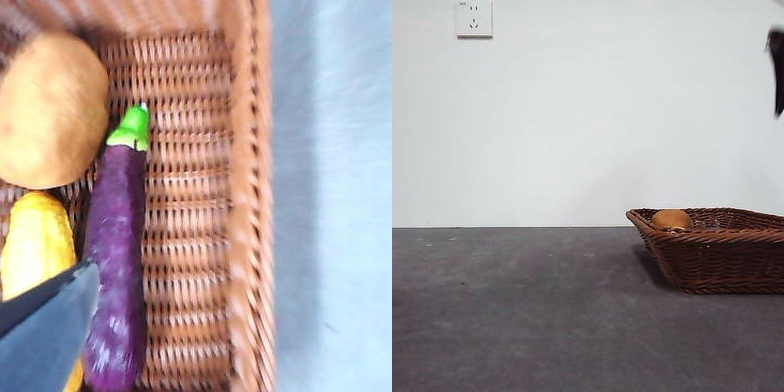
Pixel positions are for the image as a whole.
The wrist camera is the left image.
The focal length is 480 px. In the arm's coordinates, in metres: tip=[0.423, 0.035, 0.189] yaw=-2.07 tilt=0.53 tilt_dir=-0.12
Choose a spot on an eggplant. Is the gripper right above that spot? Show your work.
Eggplant: at (119, 255)
Where the gripper would land: (316, 253)
Error right in the image ≈ -0.102 m
Error up in the image ≈ -0.001 m
Image right, in the arm's axes = (cos(yaw), sin(yaw)) = (cos(-2.07), sin(-2.07)) = (-0.479, -0.878)
Image up, in the arm's axes = (-sin(yaw), cos(yaw)) = (0.878, -0.479)
Move = error right · image right + error up · image up = -0.102 · (-0.479, -0.878) + (-0.001) · (0.878, -0.479) = (0.048, 0.090) m
Goal = tip + move = (0.423, 0.035) + (0.048, 0.090) = (0.471, 0.125) m
Length of the move = √(0.048² + 0.090²) = 0.102 m
Lined up (within 0.02 m)? 0.102 ≥ 0.02, so no
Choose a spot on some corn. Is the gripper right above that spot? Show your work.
Corn: at (36, 246)
Where the gripper would land: (316, 253)
Error right in the image ≈ -0.152 m
Error up in the image ≈ 0.004 m
Image right, in the arm's axes = (cos(yaw), sin(yaw)) = (cos(-2.07), sin(-2.07)) = (-0.479, -0.878)
Image up, in the arm's axes = (-sin(yaw), cos(yaw)) = (0.878, -0.479)
Move = error right · image right + error up · image up = -0.152 · (-0.479, -0.878) + 0.004 · (0.878, -0.479) = (0.076, 0.132) m
Goal = tip + move = (0.423, 0.035) + (0.076, 0.132) = (0.499, 0.167) m
Length of the move = √(0.076² + 0.132²) = 0.152 m
Lined up (within 0.02 m)? 0.152 ≥ 0.02, so no
